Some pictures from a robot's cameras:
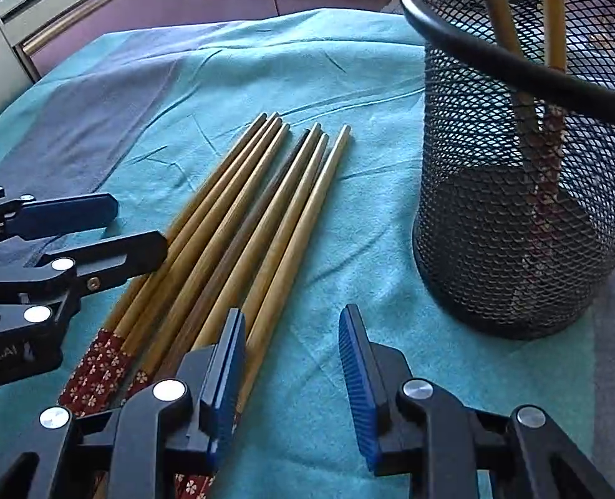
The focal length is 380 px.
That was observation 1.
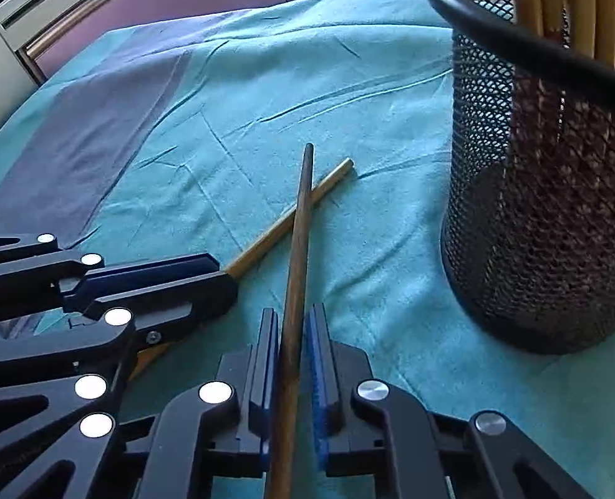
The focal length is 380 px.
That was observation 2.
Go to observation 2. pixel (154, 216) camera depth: 18 centimeters
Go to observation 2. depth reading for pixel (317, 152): 17 centimeters
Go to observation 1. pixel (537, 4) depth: 9 centimeters
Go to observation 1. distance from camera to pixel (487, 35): 10 centimeters
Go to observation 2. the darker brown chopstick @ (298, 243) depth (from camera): 13 centimeters
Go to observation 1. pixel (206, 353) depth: 10 centimeters
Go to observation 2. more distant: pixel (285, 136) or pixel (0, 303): Pixel (285, 136)
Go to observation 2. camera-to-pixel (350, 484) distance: 10 centimeters
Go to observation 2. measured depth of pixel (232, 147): 19 centimeters
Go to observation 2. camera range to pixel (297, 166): 17 centimeters
